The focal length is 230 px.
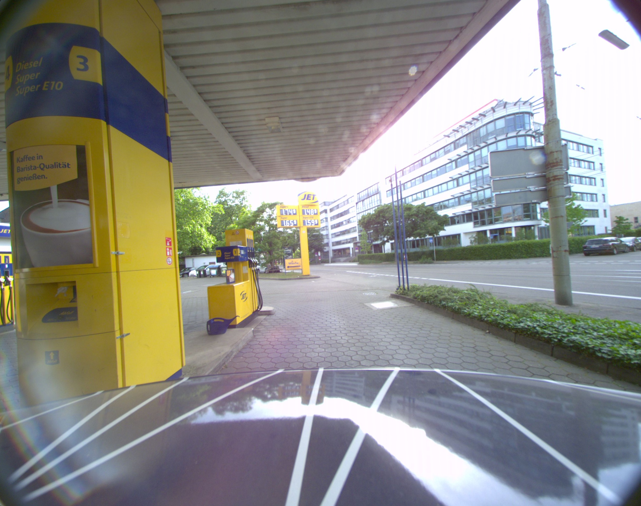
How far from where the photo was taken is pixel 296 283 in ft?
56.8

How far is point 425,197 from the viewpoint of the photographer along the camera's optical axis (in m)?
43.3

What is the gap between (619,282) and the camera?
9.37m

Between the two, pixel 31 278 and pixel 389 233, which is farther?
pixel 389 233

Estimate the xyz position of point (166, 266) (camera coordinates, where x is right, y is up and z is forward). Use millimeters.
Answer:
(-1746, -124, 2530)

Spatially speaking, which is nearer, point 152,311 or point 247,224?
point 152,311

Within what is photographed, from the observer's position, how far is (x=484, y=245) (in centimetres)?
2642

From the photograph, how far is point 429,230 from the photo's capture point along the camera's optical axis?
95.3 ft

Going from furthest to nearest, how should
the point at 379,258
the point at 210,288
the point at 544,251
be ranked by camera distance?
the point at 379,258
the point at 544,251
the point at 210,288

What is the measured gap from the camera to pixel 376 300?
8.80 m

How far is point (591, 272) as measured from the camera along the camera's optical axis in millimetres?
12260

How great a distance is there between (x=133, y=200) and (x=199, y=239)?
37.5 metres

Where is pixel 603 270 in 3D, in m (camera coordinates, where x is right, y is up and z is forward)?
(16.22, -0.83, 12.94)

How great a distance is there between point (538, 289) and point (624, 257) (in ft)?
63.4

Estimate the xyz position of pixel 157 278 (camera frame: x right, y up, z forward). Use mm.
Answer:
(-1814, -247, 2479)

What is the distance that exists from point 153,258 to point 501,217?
4807 centimetres

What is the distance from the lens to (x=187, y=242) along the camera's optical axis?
33.3 m

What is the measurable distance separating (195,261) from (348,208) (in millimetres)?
48011

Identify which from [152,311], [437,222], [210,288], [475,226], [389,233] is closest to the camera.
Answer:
[152,311]

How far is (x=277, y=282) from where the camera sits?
61.0ft

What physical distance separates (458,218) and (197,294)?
44.2 m

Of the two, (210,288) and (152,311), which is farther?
(210,288)

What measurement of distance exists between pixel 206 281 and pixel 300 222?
11.2 meters
